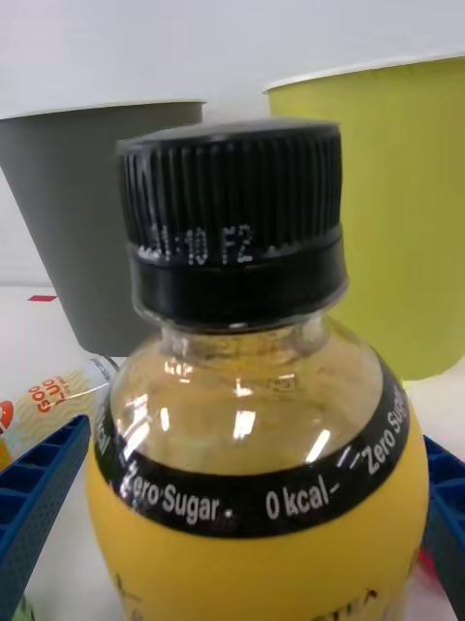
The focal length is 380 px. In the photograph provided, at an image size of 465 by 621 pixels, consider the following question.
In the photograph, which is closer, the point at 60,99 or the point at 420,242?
the point at 420,242

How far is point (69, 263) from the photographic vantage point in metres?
0.34

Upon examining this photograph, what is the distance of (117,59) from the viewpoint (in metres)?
0.42

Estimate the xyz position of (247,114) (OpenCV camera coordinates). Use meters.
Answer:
(0.018, -0.214, 0.411)

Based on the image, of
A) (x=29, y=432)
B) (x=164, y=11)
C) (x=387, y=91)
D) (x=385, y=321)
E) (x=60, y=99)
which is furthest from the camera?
(x=60, y=99)

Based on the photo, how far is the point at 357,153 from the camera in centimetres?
23.9

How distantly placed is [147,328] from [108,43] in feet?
1.04

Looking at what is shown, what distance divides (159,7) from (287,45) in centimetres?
13.8

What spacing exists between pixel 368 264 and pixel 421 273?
0.04m

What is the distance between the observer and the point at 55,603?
19.0 cm

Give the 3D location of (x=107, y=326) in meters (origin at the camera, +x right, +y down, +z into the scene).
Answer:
(-0.121, 0.015, 0.370)

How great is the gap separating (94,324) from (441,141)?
12.65 inches

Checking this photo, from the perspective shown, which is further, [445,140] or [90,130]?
[90,130]

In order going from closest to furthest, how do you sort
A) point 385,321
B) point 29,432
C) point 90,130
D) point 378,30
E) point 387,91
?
point 387,91 < point 29,432 < point 90,130 < point 385,321 < point 378,30

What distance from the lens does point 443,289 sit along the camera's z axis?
27.8cm

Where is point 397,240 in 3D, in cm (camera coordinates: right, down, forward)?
(11.5, -4.9, 26.1)

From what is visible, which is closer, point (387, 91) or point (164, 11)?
point (387, 91)

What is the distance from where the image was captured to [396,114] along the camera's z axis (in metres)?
0.22

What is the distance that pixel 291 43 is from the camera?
1.210ft

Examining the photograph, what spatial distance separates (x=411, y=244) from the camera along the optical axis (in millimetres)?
260

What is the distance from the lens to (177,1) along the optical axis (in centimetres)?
37.7

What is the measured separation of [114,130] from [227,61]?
0.19m
